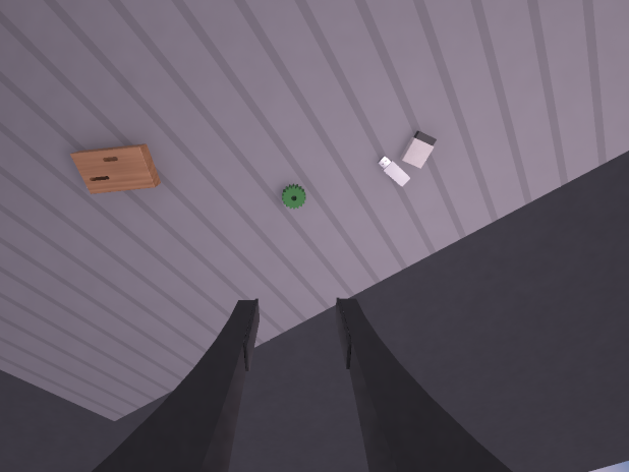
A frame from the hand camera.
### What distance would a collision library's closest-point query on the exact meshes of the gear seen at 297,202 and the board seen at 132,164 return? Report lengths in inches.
6.2 inches.

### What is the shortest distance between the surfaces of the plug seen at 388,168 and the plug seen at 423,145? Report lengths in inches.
0.3 inches.

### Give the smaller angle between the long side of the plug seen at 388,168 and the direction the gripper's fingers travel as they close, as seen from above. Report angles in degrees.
39°.

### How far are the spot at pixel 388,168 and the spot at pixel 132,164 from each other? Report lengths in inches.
12.4 inches.

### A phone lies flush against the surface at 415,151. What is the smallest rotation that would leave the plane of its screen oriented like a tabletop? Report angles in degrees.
1°.

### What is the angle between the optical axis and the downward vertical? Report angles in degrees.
31°.

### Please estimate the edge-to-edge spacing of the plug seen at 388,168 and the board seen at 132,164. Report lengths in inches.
11.2 inches.

